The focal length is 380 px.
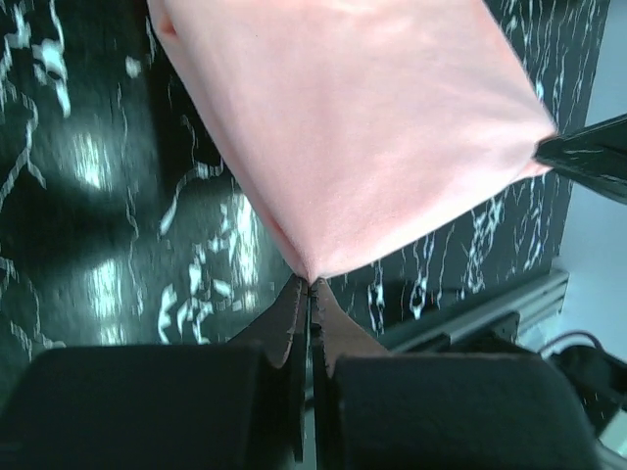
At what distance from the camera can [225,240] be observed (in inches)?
8.84

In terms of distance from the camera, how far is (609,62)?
551 millimetres

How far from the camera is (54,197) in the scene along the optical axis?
16.6 cm

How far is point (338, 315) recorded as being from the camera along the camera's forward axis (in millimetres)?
101

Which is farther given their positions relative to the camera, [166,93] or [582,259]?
[582,259]

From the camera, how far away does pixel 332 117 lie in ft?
0.572

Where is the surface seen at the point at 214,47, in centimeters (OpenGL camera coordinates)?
(-4.2, 8.0, -15.8)

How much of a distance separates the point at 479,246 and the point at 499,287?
9.6 centimetres

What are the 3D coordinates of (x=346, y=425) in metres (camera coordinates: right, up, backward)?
(0.003, -0.015, -0.031)

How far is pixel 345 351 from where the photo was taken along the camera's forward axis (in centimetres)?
7.7

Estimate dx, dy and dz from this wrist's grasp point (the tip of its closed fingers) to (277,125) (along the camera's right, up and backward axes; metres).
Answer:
(-0.014, 0.067, -0.011)

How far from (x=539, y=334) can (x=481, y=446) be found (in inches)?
28.26

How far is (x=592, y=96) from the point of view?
55.4 cm

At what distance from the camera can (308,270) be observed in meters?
0.143

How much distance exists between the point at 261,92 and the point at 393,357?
0.151 m

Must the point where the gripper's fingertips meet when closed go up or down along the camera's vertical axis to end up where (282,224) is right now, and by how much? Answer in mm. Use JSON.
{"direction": "up", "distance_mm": 25}

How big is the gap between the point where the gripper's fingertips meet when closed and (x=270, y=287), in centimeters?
10.9

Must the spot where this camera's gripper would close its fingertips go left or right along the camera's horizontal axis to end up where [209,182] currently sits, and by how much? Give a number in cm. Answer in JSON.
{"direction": "left", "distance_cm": 5.6}

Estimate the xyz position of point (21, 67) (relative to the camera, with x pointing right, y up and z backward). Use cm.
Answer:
(-11.6, 6.8, -15.0)

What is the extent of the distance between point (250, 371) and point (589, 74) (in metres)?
0.675

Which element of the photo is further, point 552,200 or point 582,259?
point 582,259

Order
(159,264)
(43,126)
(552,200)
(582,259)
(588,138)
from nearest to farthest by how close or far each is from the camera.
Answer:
(43,126) < (159,264) < (588,138) < (552,200) < (582,259)

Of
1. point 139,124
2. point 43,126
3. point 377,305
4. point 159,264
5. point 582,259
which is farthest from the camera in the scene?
point 582,259

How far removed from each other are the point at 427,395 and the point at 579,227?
29.40 inches

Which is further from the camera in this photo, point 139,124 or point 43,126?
point 139,124

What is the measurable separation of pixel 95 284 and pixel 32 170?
0.058m

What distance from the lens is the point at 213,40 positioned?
15.8cm
